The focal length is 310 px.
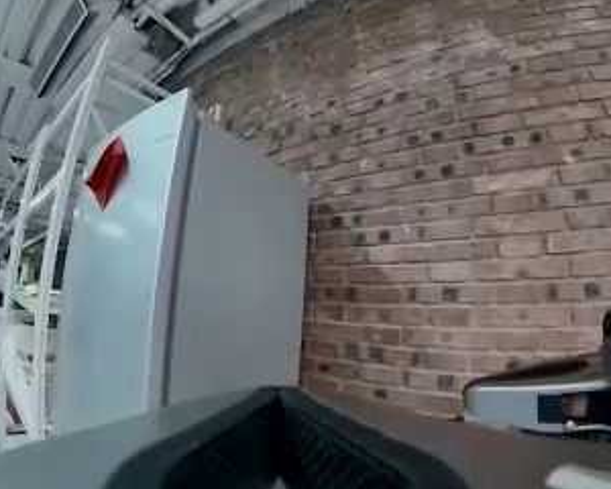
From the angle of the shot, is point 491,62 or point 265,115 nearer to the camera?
point 491,62

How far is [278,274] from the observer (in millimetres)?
828

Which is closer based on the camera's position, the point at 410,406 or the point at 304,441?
the point at 304,441

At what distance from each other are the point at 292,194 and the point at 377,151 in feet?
1.082

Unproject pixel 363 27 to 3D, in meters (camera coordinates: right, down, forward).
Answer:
(0.255, -0.900, 1.111)

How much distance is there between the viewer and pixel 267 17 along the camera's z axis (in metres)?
1.468

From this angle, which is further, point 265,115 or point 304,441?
point 265,115

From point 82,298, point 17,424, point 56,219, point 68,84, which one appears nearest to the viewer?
point 82,298

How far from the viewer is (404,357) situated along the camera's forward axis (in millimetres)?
824

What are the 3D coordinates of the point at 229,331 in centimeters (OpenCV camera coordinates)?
(-16.7, 19.2, 64.8)

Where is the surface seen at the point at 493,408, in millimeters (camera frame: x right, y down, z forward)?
(133, 114, 185)

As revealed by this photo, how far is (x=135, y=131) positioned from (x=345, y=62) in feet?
2.899

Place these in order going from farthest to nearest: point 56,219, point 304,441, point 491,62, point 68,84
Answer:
1. point 68,84
2. point 491,62
3. point 56,219
4. point 304,441

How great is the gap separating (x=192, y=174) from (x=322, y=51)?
0.985 meters

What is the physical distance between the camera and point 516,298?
70.3 centimetres

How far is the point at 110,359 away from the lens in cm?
51.5

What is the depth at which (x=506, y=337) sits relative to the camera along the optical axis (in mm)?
698

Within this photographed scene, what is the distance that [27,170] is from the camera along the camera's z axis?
175.3 cm

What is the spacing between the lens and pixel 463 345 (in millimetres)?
749

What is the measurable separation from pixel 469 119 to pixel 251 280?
31.13 inches

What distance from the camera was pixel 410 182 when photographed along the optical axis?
911mm

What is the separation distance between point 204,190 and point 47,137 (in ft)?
4.553

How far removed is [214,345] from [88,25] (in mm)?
2061
